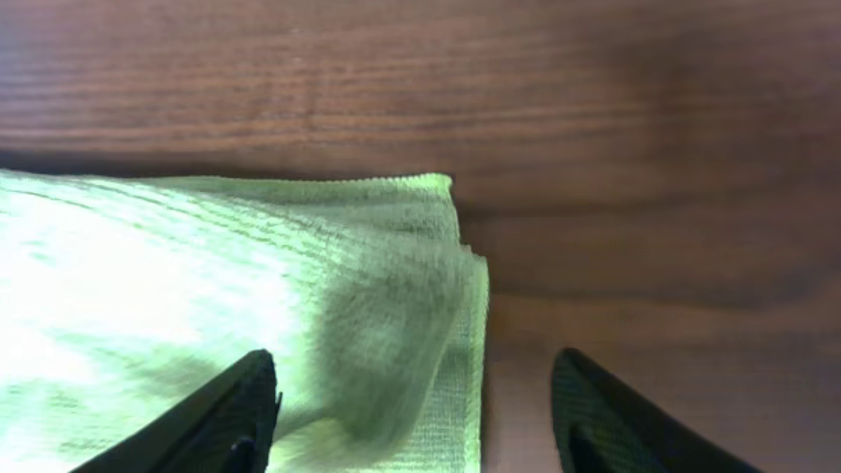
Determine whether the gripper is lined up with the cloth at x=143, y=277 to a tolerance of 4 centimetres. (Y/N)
N
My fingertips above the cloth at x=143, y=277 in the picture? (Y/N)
N
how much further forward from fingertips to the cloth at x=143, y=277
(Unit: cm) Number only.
5.9
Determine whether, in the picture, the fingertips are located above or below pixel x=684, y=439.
above
